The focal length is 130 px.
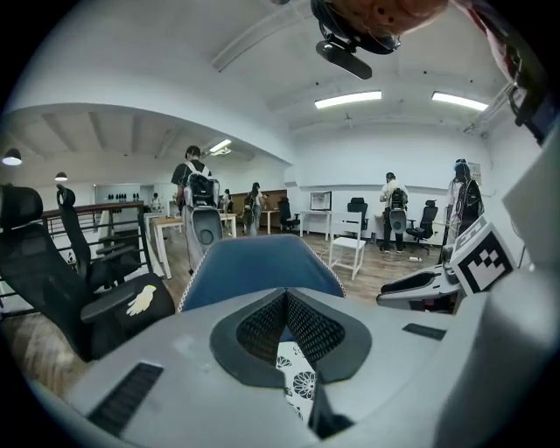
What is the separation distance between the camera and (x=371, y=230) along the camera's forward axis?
9.606 feet

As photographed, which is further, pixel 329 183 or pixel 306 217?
pixel 306 217

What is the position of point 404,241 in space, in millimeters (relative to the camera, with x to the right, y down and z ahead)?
(2934, 435, 2485)

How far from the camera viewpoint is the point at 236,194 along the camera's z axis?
5299mm

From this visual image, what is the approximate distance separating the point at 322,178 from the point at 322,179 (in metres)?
0.047

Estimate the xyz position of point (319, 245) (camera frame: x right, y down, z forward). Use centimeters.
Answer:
(82.1, 47.4, 280.6)

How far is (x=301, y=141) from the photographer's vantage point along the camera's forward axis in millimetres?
3469

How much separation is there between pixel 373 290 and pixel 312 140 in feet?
12.224

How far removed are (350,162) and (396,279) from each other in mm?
2778

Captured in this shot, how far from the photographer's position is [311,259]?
0.379 meters

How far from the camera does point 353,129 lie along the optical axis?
8.779 ft

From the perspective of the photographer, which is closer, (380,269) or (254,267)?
(254,267)

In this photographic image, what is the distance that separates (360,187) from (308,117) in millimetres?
2258

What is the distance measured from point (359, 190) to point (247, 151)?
12.132ft

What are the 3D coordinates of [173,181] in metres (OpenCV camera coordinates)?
(-1.171, -0.458, 1.157)

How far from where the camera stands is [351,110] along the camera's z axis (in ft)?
7.351

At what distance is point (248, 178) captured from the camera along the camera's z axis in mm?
4770

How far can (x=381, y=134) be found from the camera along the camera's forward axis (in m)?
2.343

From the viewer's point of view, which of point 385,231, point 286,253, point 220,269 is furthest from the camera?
point 385,231

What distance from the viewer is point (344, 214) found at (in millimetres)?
1430

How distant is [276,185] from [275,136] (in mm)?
1660

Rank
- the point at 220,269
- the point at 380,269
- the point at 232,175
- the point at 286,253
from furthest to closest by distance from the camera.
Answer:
the point at 232,175 > the point at 380,269 > the point at 286,253 > the point at 220,269
